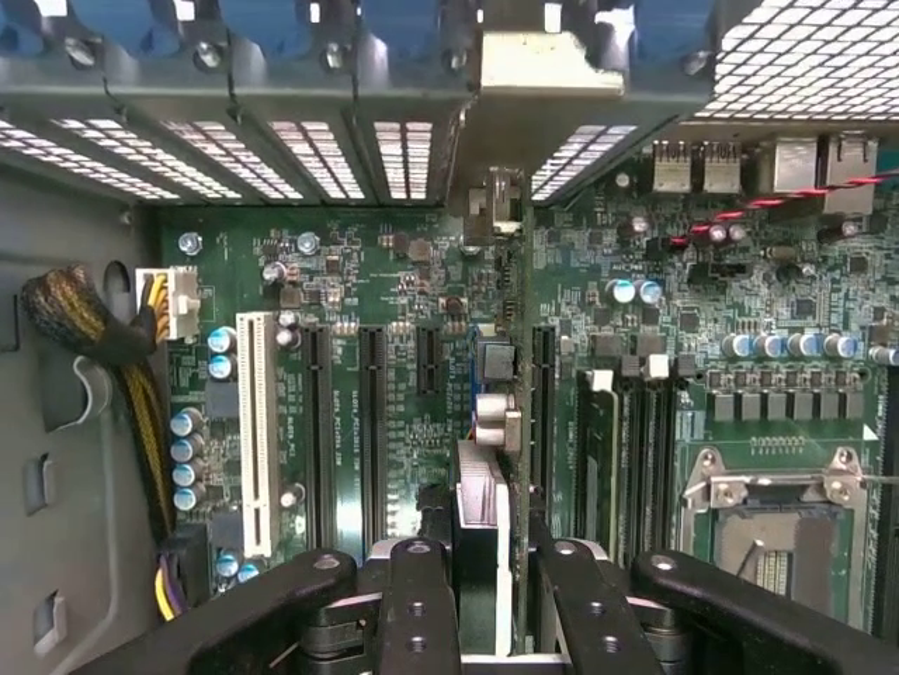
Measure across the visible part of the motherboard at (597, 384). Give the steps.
Physical size ≈ 27.4 cm
Opposite edges: (169, 360), (886, 401)
Size in the image = √((886 − 169)² + (401 − 360)²) = 718 px
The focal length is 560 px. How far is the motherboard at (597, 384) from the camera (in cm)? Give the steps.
Distance from the camera = focal length × physical size ÷ size in the image = 560 × 27.4 ÷ 718 = 21.4 cm
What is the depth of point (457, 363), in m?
0.205
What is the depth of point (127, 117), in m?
0.101
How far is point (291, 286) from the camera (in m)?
0.199
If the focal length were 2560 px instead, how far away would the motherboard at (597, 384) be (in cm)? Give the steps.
Distance from the camera = focal length × physical size ÷ size in the image = 2560 × 27.4 ÷ 718 = 97.7 cm
